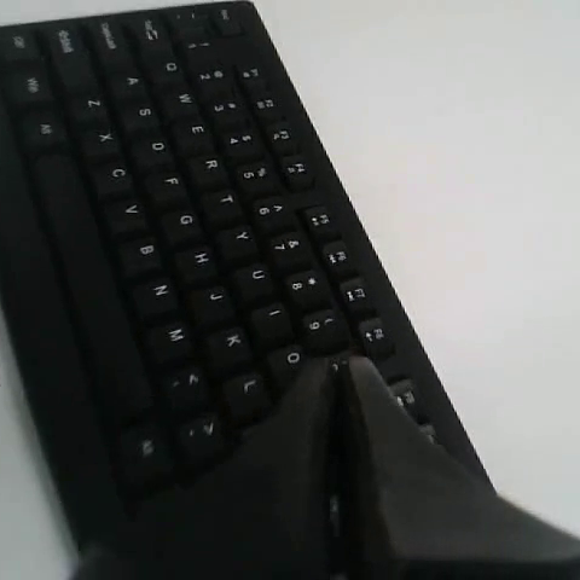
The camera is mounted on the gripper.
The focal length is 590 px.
How far away along the pointing direction is the keyboard at (180, 250) from the gripper fingertips? Don't use digits.
thirteen centimetres
Side of the keyboard at (180, 250) with respect to the end effector: left or right?
left
